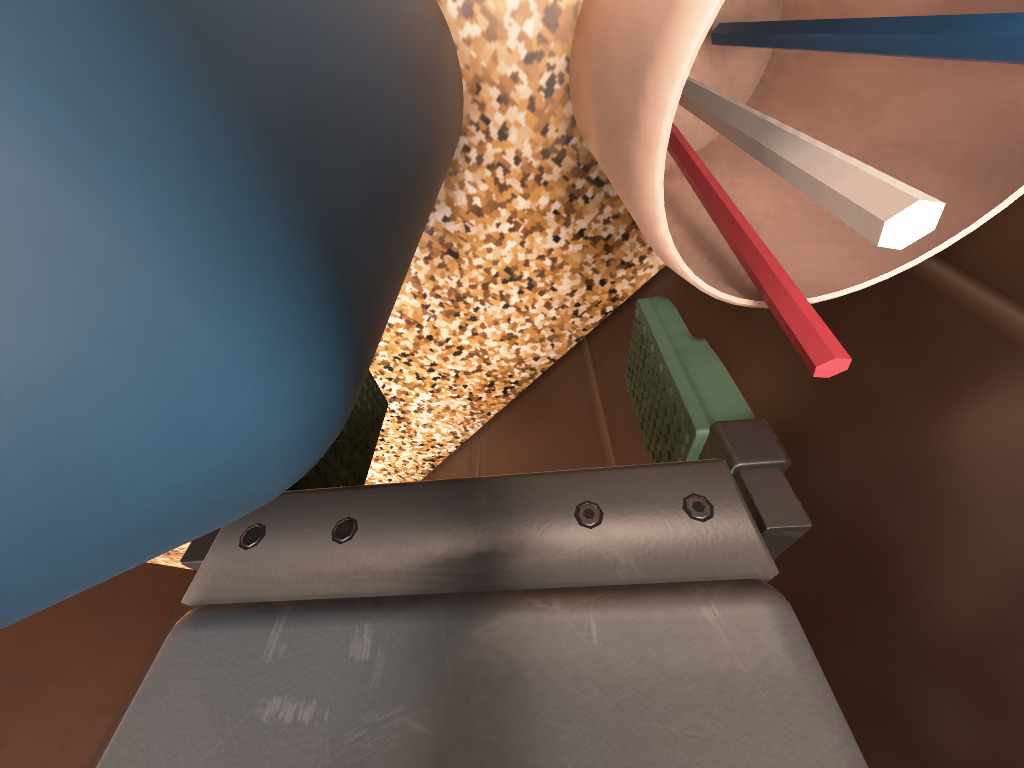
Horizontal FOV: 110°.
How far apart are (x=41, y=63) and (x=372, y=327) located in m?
0.033

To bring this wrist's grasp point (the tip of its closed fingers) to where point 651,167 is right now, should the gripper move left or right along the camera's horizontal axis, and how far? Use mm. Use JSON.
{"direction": "right", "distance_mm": 31}

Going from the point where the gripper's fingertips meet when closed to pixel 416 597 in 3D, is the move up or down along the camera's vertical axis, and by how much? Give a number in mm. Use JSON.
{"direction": "down", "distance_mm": 43}

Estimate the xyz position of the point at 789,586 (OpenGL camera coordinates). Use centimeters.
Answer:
(7.5, -5.5, -9.8)

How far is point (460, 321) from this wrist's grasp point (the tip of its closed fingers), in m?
0.098

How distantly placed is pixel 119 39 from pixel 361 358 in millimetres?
31

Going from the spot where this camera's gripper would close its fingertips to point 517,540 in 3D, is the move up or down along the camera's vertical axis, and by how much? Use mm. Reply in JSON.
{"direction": "down", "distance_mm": 35}

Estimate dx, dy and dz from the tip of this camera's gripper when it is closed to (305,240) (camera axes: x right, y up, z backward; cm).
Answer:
(-1.3, 0.3, 9.8)

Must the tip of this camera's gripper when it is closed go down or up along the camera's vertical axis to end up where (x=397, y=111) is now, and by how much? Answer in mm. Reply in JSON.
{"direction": "up", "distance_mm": 36}

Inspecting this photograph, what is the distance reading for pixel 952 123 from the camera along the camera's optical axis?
79mm

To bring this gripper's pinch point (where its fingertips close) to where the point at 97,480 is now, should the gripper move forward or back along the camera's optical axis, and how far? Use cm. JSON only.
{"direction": "back", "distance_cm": 10.4}

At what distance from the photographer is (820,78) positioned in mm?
113

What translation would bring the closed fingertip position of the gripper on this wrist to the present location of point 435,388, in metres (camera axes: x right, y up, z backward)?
(-0.050, -0.013, -0.133)

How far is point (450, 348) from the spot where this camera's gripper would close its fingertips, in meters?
0.112

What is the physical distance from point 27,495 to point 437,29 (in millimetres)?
137

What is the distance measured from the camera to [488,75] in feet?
0.453

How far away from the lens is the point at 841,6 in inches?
4.06

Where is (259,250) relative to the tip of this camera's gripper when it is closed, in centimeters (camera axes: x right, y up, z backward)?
(-1.4, 0.1, 10.2)

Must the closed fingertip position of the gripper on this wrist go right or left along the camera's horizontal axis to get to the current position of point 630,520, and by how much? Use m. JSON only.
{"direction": "right", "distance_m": 0.025}

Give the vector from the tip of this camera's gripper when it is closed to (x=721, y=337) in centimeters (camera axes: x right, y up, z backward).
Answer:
(9.2, 1.0, -1.8)
